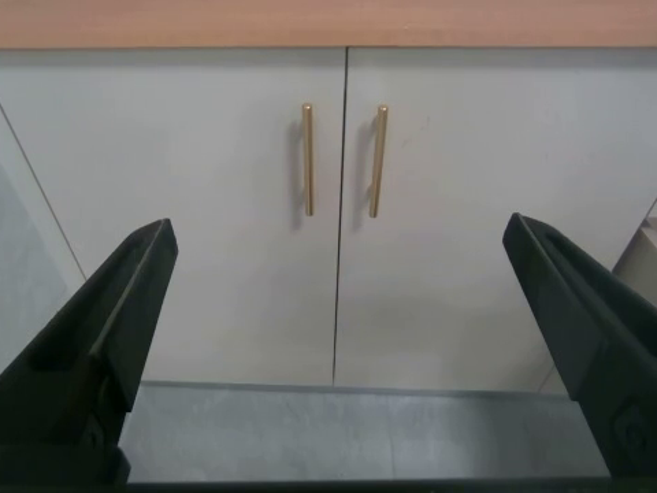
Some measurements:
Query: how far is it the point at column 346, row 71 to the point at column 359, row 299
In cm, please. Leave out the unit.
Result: 36.4
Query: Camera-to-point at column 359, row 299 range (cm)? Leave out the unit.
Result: 71.6
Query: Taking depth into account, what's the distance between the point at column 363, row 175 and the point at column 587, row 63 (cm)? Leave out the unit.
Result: 26.7
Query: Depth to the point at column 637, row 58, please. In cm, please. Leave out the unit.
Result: 46.5
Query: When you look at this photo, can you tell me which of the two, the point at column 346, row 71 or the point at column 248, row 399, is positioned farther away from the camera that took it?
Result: point at column 248, row 399
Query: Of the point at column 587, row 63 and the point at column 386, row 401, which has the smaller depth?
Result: point at column 587, row 63
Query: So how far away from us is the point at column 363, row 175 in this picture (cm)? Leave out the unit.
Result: 56.3
